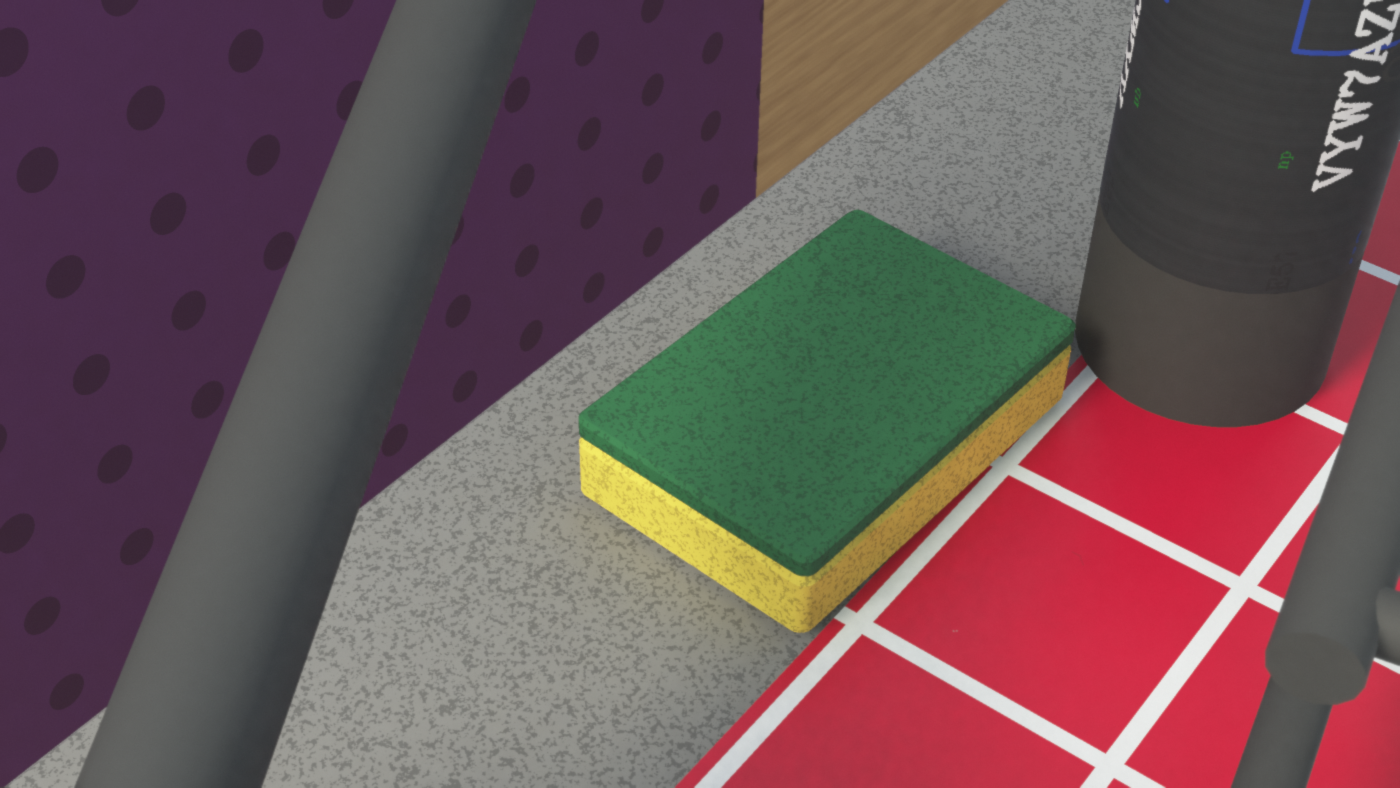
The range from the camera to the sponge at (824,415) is 42 centimeters.
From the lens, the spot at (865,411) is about 42 centimeters away.
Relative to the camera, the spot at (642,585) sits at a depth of 42 centimeters.
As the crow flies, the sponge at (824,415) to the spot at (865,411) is 1 centimeter.
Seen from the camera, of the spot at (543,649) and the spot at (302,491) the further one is the spot at (543,649).
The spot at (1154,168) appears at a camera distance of 42 centimeters.
